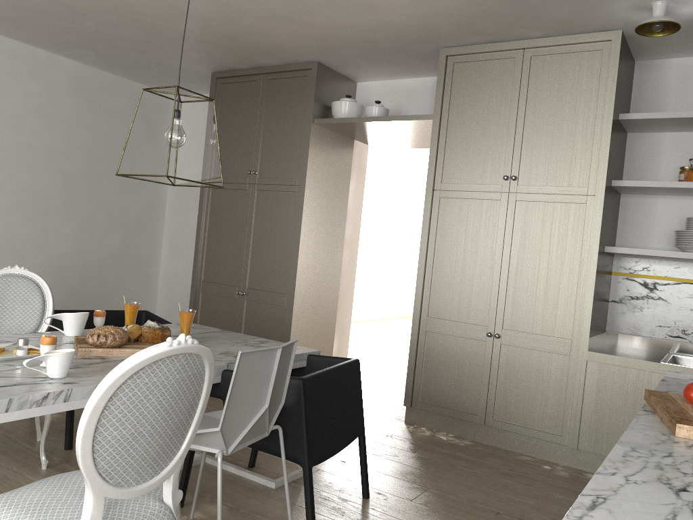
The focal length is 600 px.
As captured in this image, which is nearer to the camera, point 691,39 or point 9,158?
point 691,39

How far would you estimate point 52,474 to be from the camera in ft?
8.24

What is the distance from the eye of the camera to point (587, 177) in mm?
3287

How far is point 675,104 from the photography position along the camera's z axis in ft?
11.6

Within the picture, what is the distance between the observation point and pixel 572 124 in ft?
11.0

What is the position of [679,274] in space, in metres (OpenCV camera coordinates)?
(1.92, 0.08, 3.46)

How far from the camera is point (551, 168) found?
11.1 feet

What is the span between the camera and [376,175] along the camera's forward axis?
30.1 feet

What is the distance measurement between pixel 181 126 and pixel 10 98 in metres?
2.84

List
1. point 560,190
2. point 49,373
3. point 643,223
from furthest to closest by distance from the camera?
point 643,223 → point 560,190 → point 49,373

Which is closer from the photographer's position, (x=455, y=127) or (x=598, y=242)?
(x=598, y=242)

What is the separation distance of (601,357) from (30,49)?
456 cm

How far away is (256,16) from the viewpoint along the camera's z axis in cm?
354

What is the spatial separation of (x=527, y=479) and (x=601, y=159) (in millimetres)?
1718

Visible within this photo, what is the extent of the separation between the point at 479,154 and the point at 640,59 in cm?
112

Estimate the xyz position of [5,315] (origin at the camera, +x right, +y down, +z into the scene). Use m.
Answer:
(-1.58, 0.26, 2.78)

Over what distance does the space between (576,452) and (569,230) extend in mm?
1214

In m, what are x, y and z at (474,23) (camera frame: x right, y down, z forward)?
(0.70, -1.31, 3.31)

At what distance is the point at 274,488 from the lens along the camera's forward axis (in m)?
2.60

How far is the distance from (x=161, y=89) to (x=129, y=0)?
7.14 feet

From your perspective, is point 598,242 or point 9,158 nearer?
point 598,242

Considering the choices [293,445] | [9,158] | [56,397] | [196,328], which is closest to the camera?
[56,397]

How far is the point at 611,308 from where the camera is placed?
12.0ft
